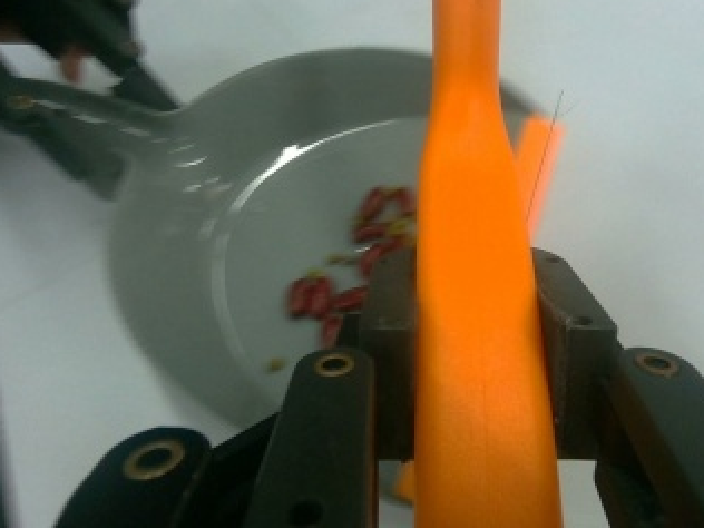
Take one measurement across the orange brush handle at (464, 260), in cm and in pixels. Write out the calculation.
Real size: about 2.2 cm
Edge pixels: (416, 263), (530, 258)
Apparent size = sqrt((530 - 416)^2 + (263 - 258)^2) = 114 px
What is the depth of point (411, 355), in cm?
7.8
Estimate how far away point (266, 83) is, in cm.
23.5
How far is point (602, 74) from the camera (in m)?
0.26
